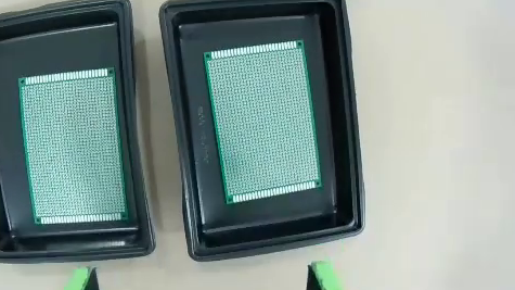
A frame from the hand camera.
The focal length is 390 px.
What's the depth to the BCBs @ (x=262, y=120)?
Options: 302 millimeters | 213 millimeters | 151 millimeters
302 millimeters
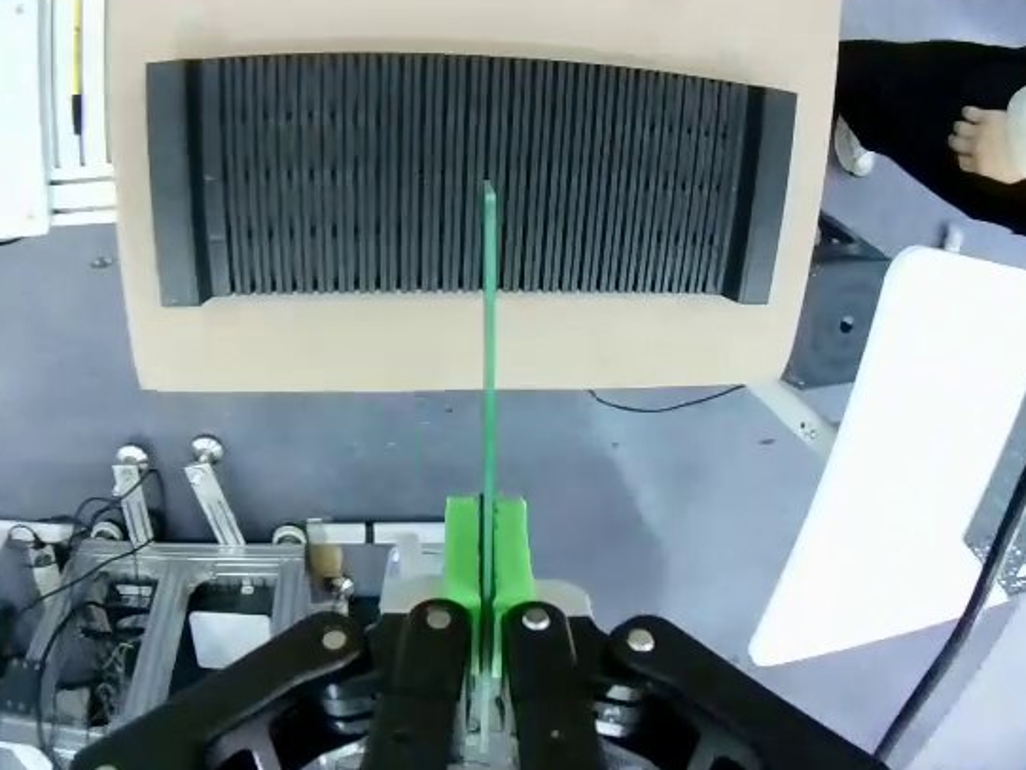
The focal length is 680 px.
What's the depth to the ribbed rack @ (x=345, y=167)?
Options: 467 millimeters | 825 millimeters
467 millimeters
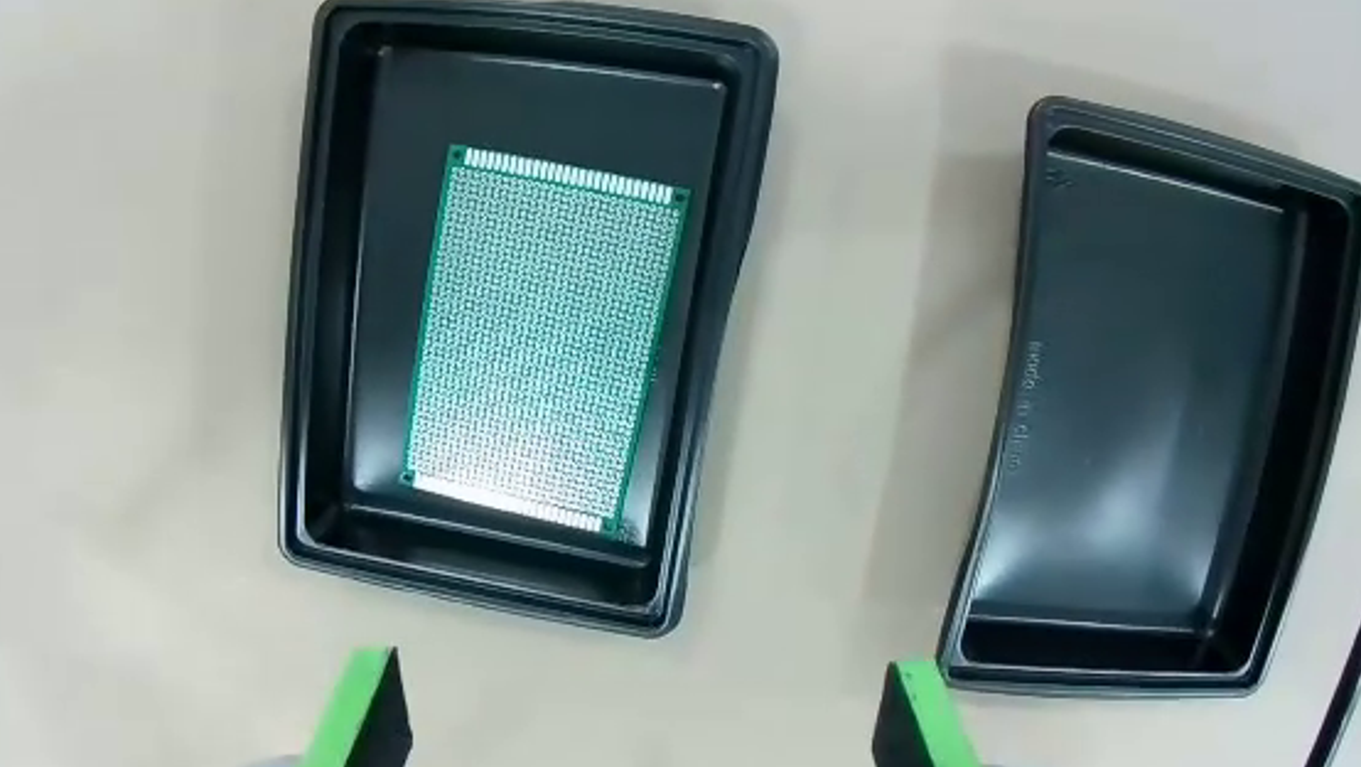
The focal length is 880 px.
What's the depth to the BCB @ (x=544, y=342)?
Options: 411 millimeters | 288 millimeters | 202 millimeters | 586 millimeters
288 millimeters
